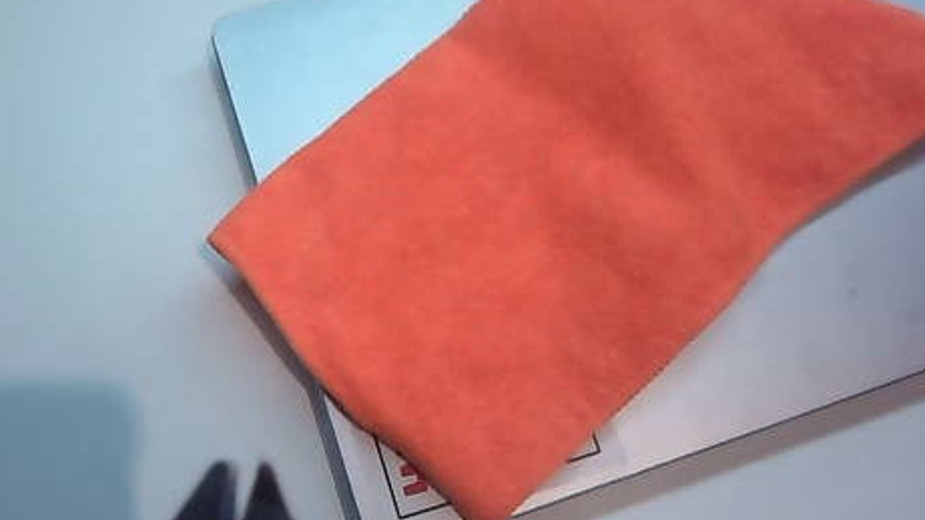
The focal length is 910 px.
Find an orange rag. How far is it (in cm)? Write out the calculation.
Position in the image: (506, 237)
Endpoints: (464, 17), (726, 305)
Size in the image = sqrt((726 - 464)^2 + (305 - 17)^2) = 389 px
Physical size ≈ 15.0 cm
Distance from the camera = focal length * physical size / size in the image = 910 * 15.0 / 389 = 35.1 cm
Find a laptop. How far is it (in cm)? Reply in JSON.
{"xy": [845, 312], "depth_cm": 34.3}
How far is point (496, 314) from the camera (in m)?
0.336
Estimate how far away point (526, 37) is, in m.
0.375
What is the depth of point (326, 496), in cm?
34.5
